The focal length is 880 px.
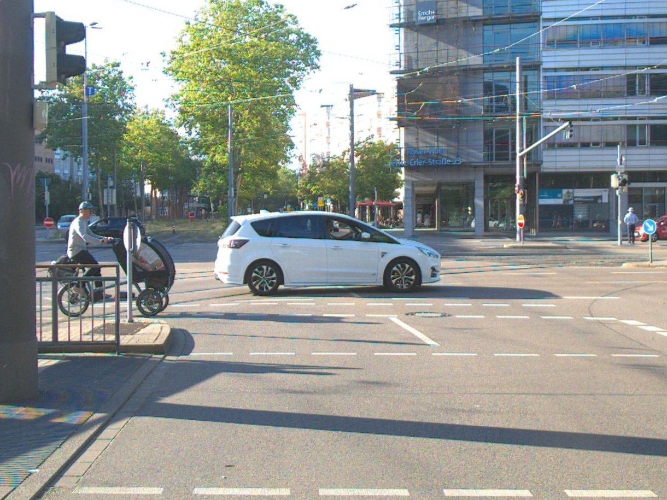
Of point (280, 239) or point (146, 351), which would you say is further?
point (280, 239)

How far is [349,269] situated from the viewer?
18.0 metres

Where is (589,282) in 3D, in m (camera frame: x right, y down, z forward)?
(5.78, 0.71, 20.11)

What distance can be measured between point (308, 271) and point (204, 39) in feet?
167

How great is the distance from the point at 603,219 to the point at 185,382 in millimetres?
57564

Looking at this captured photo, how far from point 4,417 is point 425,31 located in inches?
2371

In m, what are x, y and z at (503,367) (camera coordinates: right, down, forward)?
(1.77, 1.17, 9.30)

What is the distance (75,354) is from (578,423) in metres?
5.66

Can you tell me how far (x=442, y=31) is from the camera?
63602 mm

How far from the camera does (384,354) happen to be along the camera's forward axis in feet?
33.1

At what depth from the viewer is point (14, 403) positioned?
7278 millimetres

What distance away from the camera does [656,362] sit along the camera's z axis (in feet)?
32.3

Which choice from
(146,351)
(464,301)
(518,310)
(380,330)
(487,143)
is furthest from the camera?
(487,143)

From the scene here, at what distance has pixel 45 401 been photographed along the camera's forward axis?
24.1 ft

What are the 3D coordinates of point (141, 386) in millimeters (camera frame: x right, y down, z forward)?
(-1762, 1198, 8137)

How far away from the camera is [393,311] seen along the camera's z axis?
1474 centimetres

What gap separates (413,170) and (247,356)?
5535 centimetres

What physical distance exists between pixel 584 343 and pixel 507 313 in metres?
3.31

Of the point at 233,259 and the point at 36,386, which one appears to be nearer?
the point at 36,386

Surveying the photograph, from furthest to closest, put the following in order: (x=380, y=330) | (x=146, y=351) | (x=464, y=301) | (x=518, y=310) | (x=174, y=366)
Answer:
(x=464, y=301) → (x=518, y=310) → (x=380, y=330) → (x=146, y=351) → (x=174, y=366)

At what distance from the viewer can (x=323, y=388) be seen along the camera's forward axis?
26.6 ft

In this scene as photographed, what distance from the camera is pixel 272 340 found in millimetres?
11209
